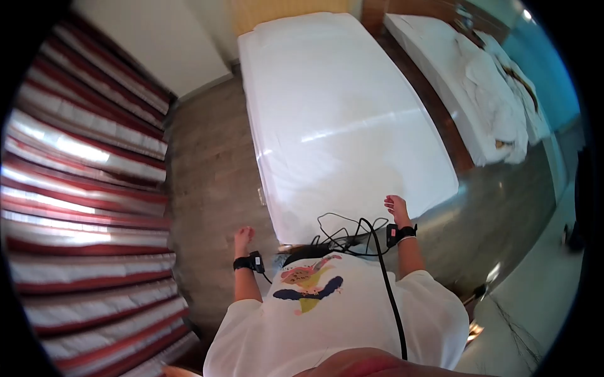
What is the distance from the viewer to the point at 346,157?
1.007 meters

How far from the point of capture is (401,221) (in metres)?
0.545

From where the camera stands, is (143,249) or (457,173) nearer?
(143,249)

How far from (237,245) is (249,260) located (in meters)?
0.071

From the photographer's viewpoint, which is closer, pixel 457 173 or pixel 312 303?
pixel 312 303

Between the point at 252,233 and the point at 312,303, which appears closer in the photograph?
the point at 312,303

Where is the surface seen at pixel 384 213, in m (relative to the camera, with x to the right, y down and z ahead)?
(0.459, 0.096, 0.932)

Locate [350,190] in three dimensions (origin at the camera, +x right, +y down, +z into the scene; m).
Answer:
(0.276, -0.028, 0.966)

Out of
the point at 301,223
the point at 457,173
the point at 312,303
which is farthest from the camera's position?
the point at 457,173

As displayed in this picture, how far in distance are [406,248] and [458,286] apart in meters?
1.343

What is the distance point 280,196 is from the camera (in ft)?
3.412

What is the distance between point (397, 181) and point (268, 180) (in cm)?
72.0

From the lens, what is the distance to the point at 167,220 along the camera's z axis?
144.0 cm

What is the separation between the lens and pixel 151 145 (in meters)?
1.260

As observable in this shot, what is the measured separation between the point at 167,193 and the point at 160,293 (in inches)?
36.51

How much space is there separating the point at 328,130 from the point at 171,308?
1706mm

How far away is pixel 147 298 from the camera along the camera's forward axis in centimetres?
93.2

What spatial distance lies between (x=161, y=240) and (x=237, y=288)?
3.992 feet

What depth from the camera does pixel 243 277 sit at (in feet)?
1.657

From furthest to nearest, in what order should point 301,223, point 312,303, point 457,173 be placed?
point 457,173 > point 301,223 > point 312,303

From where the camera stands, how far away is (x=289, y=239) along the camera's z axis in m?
1.009

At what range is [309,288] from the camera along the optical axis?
0.302 m

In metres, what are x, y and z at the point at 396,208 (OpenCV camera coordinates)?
(0.329, 0.042, 0.576)
